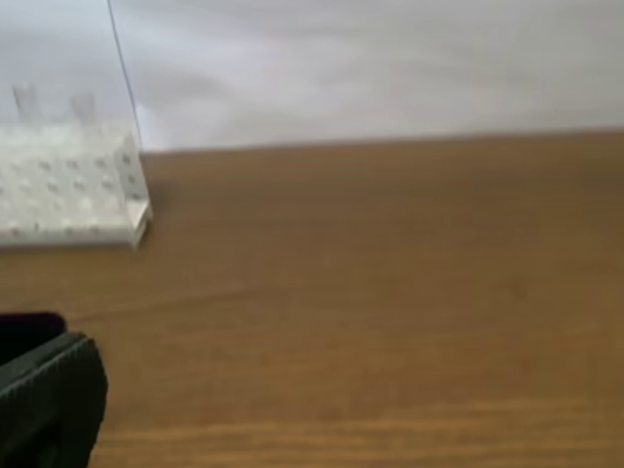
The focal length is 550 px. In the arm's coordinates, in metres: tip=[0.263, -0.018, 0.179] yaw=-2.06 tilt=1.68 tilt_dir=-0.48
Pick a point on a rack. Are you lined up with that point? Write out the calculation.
Rack: at (19, 189)
Where the gripper would land if it went straight down: below the image
Offset right in the image ≈ -0.307 m
Offset up in the image ≈ 0.294 m
Image right, in the arm's axes = (cos(yaw), sin(yaw)) = (cos(-2.06), sin(-2.06)) = (-0.470, -0.883)
Image up, in the arm's axes = (-sin(yaw), cos(yaw)) = (0.883, -0.470)
Move = offset right × image right + offset up × image up = -0.307 × (-0.470, -0.883) + 0.294 × (0.883, -0.470) = (0.404, 0.133) m
New position = tip + move = (0.263, -0.018) + (0.404, 0.133) = (0.667, 0.115) m
Length of the move = √(0.404² + 0.133²) = 0.425 m
Lined up (within 0.02 m)? 0.425 ≥ 0.02, so no
